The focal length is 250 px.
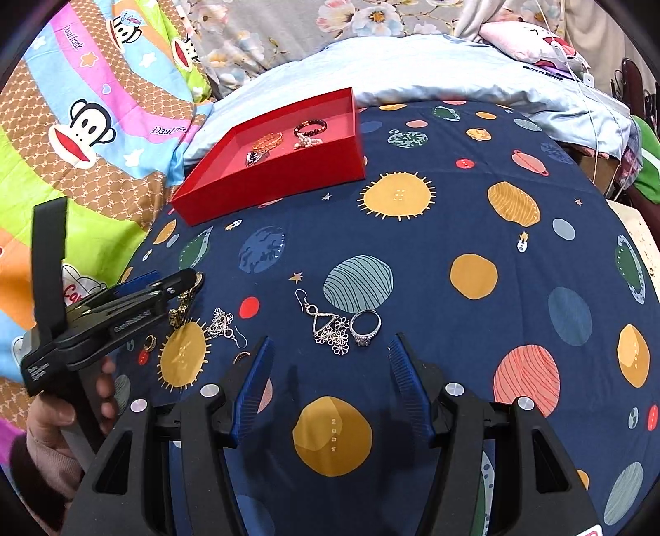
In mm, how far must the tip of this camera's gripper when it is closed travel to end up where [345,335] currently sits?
29

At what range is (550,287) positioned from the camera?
0.13 metres

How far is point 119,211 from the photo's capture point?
0.35 meters

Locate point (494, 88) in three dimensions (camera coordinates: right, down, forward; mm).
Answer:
(294, -341, 292)

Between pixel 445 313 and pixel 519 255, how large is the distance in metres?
0.07

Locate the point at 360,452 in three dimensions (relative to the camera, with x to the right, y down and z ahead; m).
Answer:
(0.015, 0.093, 0.113)

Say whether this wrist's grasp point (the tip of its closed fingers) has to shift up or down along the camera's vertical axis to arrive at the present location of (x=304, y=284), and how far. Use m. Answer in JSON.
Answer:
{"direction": "up", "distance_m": 0.031}

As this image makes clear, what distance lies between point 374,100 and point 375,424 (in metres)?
0.46

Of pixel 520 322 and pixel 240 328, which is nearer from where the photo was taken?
pixel 520 322

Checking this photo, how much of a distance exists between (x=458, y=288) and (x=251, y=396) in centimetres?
13.5

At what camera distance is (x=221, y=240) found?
0.26 m

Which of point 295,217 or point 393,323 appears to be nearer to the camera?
point 393,323

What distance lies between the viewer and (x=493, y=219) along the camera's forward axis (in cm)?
17.1

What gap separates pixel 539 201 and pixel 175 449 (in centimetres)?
36.8

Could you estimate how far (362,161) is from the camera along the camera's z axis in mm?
228

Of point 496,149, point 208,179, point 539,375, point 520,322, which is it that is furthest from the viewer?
point 208,179

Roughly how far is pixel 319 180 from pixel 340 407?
207 millimetres

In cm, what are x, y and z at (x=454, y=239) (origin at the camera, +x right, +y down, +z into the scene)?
(9.1, -2.8, 17.2)

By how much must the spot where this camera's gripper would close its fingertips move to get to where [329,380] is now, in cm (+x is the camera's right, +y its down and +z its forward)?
(-0.2, 2.4, 1.4)

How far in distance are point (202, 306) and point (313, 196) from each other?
0.15 m

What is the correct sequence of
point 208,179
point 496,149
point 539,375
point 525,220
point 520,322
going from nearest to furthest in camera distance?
point 539,375 → point 520,322 → point 525,220 → point 496,149 → point 208,179

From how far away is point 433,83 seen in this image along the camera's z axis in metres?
0.32

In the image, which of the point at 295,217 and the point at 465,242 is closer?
the point at 465,242

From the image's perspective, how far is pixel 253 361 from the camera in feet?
0.31

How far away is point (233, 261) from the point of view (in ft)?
0.76

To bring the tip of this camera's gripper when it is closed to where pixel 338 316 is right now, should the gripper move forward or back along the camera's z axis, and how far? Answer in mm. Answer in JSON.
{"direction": "forward", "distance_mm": 36}

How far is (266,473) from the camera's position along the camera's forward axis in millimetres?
116
